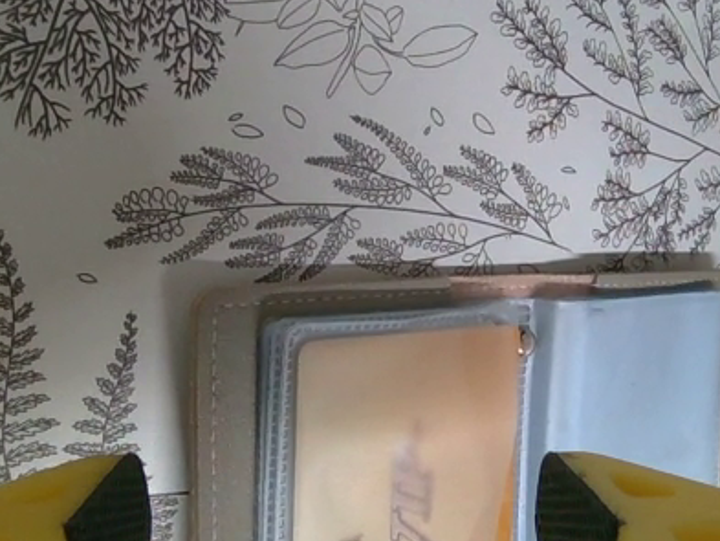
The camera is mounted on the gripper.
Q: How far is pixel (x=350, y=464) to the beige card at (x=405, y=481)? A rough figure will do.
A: 14 mm
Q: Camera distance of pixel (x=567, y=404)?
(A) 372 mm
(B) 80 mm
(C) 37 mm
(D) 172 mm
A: (D) 172 mm
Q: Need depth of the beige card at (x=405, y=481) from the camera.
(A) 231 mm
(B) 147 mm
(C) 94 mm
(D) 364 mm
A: (B) 147 mm
